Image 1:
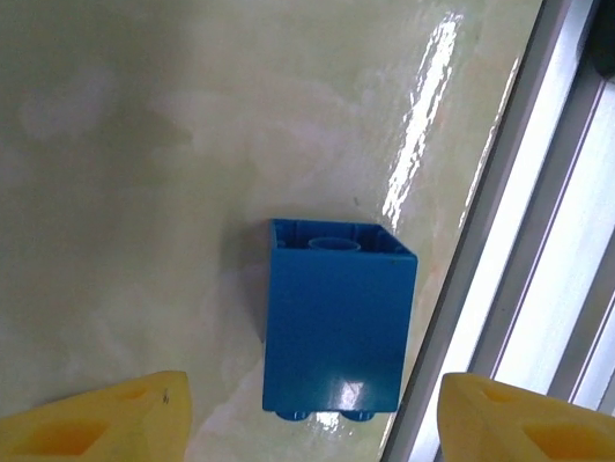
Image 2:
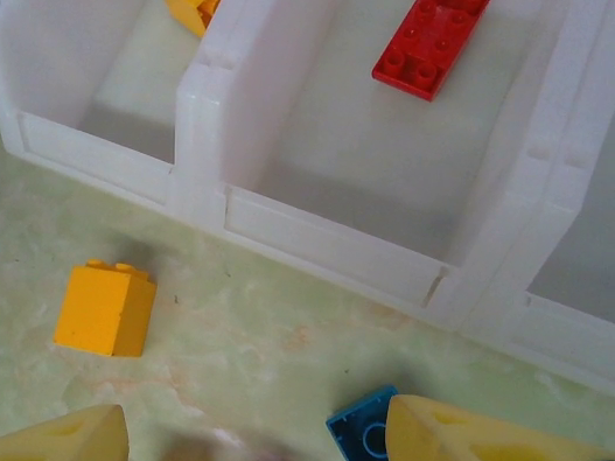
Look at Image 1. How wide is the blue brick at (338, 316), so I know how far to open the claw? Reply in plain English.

About 1.3 in.

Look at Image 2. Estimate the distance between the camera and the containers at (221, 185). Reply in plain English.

Approximately 7.6 in.

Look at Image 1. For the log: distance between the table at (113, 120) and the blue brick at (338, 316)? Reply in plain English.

Looks like 3.0 in.

